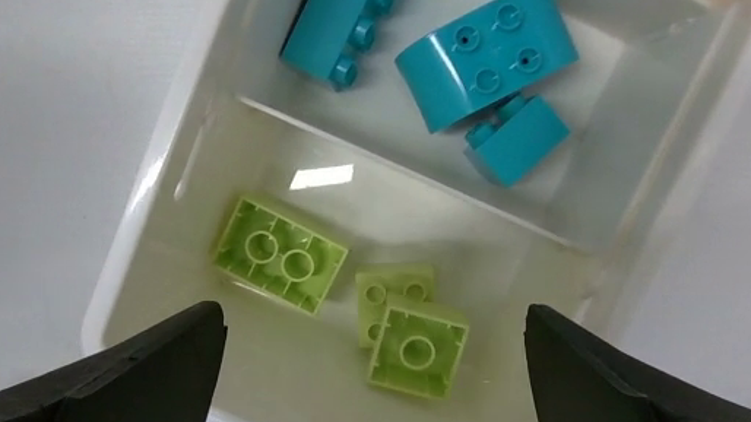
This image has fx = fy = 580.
[request] What lateral correction lines the TCP up with the larger container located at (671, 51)?
[A] 3.9 inches to the right
[B] 3.9 inches to the left
[reply] A
[request] How far in front of the end effector tip, along its axis, is the larger container?
[A] 3.7 inches
[B] 7.8 inches
[reply] A
